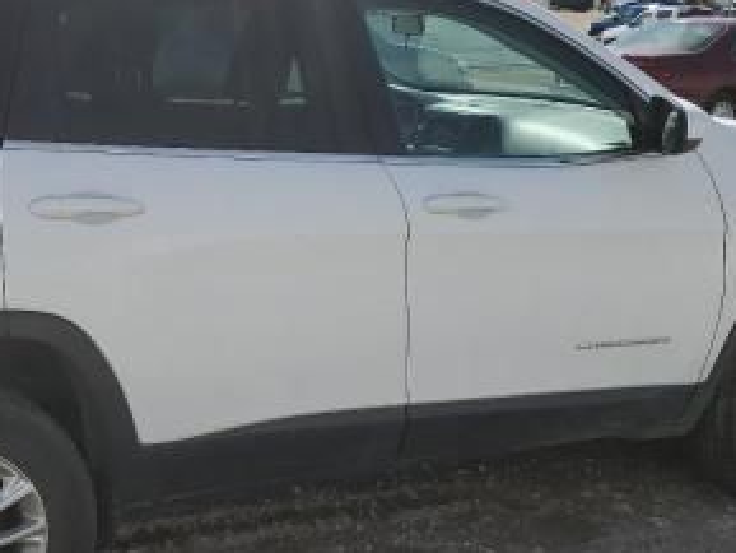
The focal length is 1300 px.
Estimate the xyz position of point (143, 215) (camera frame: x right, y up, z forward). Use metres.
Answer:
(-0.54, 0.15, 3.09)

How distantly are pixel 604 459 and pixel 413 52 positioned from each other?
186 centimetres

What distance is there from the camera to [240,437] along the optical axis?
3406 millimetres

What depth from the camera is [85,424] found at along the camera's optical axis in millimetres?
3215

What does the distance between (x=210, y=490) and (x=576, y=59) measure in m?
1.68

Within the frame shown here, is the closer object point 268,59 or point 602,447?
point 268,59

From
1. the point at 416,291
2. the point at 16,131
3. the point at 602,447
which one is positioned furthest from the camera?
the point at 602,447

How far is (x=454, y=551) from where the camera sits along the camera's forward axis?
13.5ft

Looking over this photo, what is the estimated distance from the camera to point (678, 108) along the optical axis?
4070 mm

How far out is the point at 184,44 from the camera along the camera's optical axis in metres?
3.30

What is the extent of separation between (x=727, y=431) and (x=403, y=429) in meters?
1.37

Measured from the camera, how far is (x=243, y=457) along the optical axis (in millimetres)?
3437

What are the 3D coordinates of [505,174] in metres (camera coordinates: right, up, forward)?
(0.38, 0.29, 3.76)

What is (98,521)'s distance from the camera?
3395 mm

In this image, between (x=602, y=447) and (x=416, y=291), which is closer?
(x=416, y=291)

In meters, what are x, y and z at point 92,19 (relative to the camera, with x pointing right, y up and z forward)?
(-0.68, 0.64, 3.17)

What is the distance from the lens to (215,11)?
11.0 feet

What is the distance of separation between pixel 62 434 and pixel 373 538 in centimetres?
135

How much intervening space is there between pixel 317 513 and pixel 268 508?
6.3 inches

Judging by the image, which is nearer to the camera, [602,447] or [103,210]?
[103,210]

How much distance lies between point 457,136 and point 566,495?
4.87 feet

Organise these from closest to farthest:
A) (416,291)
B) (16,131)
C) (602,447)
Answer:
(16,131) < (416,291) < (602,447)

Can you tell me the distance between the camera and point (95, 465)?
3.28 meters
